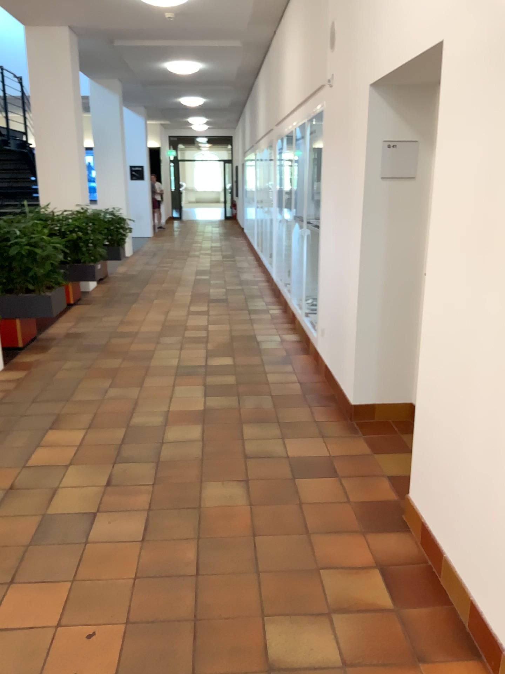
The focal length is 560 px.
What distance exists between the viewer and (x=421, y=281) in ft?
12.0

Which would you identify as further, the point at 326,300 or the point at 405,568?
the point at 326,300

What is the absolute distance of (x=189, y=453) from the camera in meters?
3.38

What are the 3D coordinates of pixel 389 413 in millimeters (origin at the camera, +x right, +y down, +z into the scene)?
(950, 577, 3869)

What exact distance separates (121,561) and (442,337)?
1635 mm

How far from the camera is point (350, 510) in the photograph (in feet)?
9.07

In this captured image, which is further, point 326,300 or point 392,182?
point 326,300

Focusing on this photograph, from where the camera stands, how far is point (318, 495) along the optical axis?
2.91 meters

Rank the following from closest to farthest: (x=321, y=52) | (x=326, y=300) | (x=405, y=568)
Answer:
(x=405, y=568), (x=326, y=300), (x=321, y=52)

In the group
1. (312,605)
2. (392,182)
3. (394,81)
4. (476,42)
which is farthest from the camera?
(392,182)

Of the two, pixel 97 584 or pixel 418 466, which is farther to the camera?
pixel 418 466

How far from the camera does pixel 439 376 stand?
2.24m

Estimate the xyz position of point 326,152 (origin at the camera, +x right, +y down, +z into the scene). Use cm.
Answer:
(58, -138, 438)

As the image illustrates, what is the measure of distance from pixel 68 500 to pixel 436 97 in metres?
3.02

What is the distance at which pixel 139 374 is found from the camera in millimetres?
4734

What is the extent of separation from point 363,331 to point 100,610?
2268mm

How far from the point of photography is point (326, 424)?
3.77 meters

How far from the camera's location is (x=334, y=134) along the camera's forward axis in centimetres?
414

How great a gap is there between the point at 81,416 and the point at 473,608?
9.01 feet

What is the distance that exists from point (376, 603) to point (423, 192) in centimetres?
237

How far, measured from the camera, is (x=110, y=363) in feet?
16.4

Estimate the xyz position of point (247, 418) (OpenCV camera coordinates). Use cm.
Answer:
(-3, 61, 387)

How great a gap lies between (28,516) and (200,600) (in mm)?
1042
